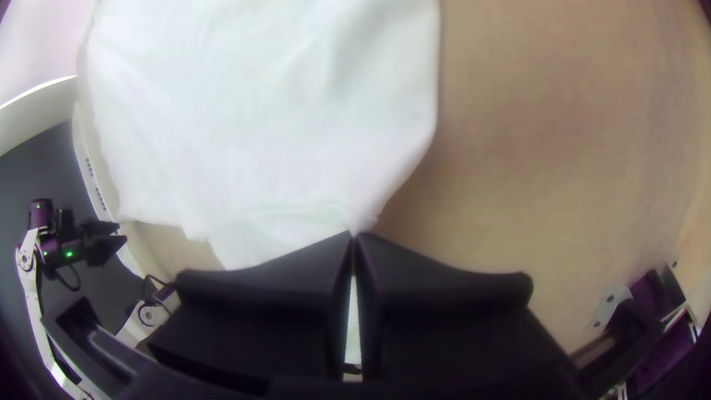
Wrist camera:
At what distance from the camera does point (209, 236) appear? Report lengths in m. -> 0.230 m
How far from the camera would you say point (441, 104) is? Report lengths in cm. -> 11.6 cm
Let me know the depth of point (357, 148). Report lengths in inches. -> 5.5 in
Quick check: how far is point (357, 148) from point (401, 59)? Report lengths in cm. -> 5.4 cm
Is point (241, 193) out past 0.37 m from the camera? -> No
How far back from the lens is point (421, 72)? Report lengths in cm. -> 11.4 cm
